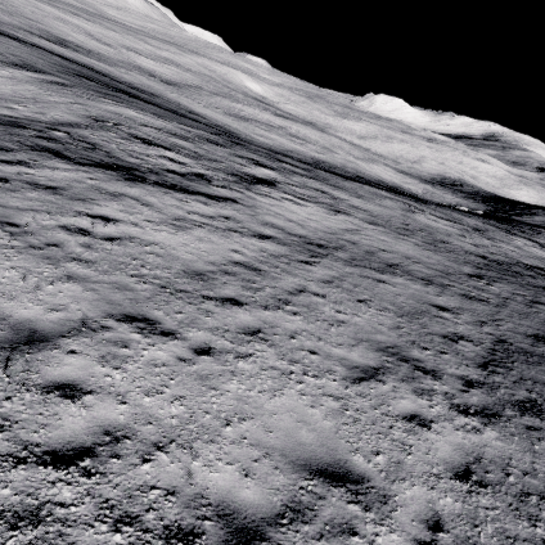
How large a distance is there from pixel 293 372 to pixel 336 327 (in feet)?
7.66

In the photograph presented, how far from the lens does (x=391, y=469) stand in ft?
20.3

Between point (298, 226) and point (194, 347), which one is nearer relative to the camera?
point (194, 347)

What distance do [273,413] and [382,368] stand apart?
3.12m

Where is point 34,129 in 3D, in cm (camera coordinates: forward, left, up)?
(1467, 890, 533)

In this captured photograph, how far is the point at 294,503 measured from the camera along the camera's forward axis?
5.09 m

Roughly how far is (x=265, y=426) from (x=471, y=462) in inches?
140

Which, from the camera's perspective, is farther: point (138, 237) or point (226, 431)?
point (138, 237)

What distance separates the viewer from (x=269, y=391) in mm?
6659

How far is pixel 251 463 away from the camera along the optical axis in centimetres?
534

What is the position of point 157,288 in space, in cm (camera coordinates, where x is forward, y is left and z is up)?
(813, 236, -34)

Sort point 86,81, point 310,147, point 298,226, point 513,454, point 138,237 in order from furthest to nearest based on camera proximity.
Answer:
1. point 310,147
2. point 86,81
3. point 298,226
4. point 138,237
5. point 513,454

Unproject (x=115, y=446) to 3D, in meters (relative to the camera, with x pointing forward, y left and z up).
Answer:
(4.80, 1.96, -2.17)

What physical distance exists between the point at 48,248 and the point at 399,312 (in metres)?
8.71

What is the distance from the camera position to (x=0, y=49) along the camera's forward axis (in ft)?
93.1

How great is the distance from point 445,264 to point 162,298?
519 inches

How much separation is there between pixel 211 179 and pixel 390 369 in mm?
10899

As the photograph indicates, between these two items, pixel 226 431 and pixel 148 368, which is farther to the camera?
pixel 148 368

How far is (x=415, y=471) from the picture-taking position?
6344 millimetres

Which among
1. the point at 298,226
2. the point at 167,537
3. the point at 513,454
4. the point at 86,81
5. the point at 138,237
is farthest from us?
the point at 86,81

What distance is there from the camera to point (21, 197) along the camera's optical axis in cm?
962

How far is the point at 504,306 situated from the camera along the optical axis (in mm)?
14996

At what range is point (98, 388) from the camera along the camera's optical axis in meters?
5.44
